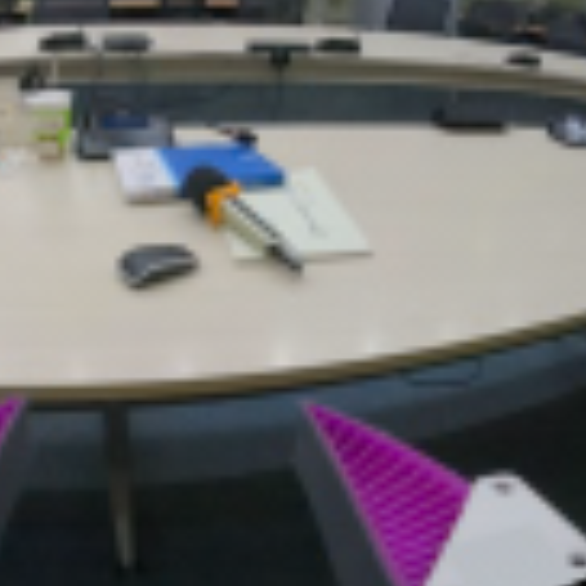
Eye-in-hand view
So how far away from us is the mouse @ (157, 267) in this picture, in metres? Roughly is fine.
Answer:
It's 0.72 m away.
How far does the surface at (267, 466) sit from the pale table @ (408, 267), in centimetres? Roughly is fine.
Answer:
Roughly 83 cm in a straight line.
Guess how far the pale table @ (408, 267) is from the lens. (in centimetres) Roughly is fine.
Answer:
Close to 84 cm.
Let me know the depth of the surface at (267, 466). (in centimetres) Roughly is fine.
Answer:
Roughly 147 cm from the viewpoint.
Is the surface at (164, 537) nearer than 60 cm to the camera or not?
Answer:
Nope
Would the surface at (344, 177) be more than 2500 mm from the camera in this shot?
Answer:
Nope
